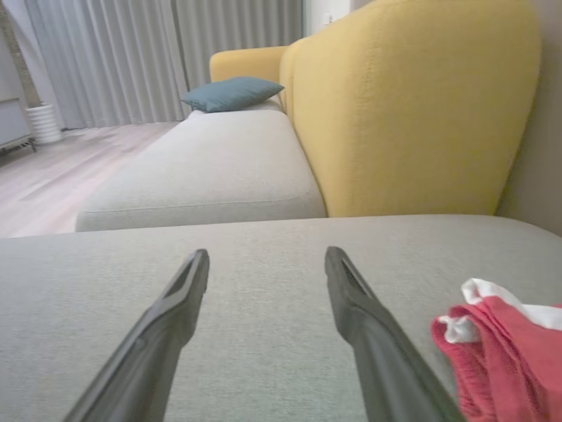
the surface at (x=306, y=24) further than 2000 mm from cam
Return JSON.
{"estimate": true}
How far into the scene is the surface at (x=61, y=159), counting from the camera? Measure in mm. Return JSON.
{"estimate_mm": 2337}
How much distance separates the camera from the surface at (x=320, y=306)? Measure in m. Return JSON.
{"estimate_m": 0.263}
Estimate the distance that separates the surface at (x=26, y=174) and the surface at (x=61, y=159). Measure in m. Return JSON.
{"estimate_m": 0.383}
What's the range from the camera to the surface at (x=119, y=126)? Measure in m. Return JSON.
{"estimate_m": 3.576}
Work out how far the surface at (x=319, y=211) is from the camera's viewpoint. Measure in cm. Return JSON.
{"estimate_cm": 64.3}
